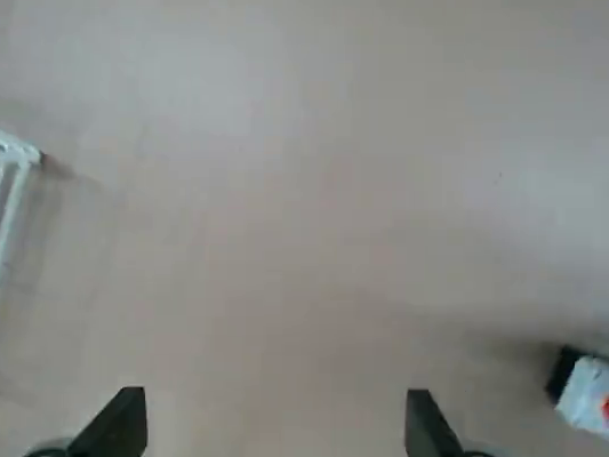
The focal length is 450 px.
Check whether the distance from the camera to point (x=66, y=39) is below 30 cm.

No.

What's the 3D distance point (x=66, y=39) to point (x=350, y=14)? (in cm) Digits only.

33.0

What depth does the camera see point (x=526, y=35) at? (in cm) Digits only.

48.8

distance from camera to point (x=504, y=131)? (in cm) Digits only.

50.4

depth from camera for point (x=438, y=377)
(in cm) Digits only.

55.3

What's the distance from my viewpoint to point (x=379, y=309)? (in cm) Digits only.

54.5

